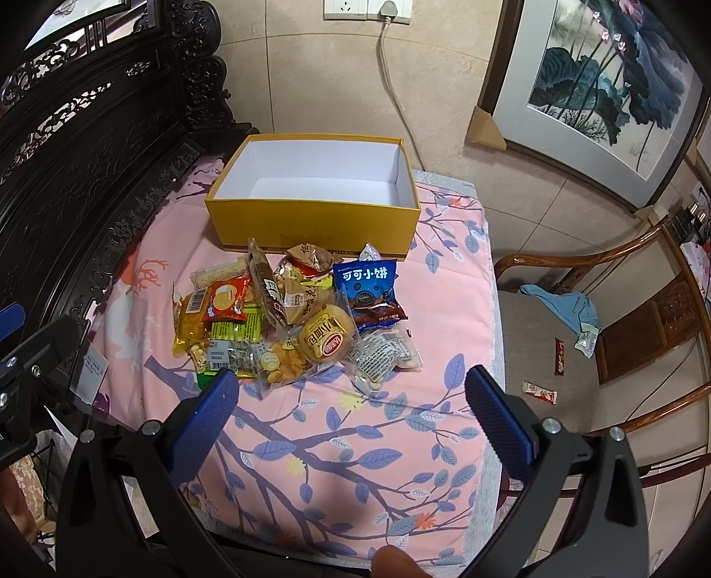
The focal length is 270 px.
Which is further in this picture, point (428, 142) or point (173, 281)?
point (428, 142)

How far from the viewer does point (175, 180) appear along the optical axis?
1.582 ft

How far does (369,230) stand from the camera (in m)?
0.40

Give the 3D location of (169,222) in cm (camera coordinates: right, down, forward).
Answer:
(-40.5, -15.1, 48.8)

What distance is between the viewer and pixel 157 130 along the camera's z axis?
409 mm

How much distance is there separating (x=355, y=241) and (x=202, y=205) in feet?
1.22

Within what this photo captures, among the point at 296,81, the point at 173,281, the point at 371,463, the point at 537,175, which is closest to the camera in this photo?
the point at 371,463

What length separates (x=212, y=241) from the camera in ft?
1.52

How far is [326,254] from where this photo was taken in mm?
411

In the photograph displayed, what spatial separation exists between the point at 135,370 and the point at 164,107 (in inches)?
21.57

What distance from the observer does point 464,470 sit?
0.945ft

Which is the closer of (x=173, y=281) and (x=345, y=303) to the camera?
(x=345, y=303)

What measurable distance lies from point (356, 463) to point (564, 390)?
0.67m

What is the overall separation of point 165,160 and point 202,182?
11.6 cm

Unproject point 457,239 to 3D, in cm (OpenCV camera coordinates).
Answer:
(20.7, -10.2, 50.6)

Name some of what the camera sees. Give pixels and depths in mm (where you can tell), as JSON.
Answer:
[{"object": "framed painting", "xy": [599, 75]}, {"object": "blue cookie bag", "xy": [366, 282], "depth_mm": 378}, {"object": "wooden chair", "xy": [635, 334]}, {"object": "round yellow bun packet", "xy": [326, 340], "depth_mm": 313}, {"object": "wall socket", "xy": [346, 8]}, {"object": "blue cloth", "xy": [565, 306], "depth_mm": 716}]

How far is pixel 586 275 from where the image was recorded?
697 millimetres

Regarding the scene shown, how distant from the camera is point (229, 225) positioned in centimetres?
39.5
